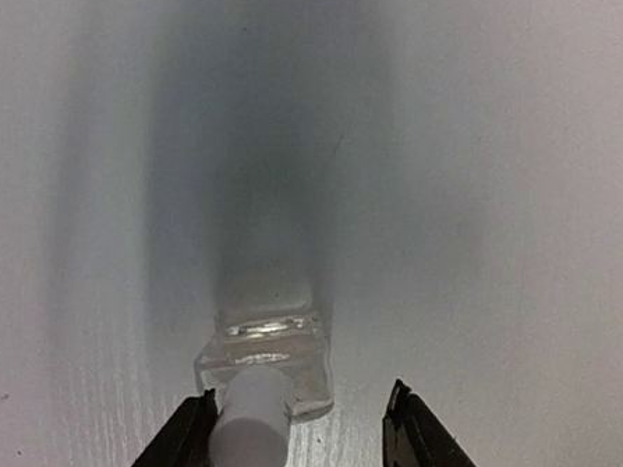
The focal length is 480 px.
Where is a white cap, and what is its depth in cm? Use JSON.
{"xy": [250, 437], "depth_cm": 7.9}
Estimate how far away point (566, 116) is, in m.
0.150
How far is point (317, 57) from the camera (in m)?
0.151
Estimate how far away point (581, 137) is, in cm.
15.0
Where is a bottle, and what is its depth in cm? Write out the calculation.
Pixel: (255, 329)
Endpoints: (214, 337), (321, 318)
Size in the image = sqrt((321 - 214)^2 + (337 - 318)^2) = 109 px
Actual size: about 3.5 cm
Depth = focal length * actual size / size in the image = 480 * 3.5 / 109 = 15.4 cm
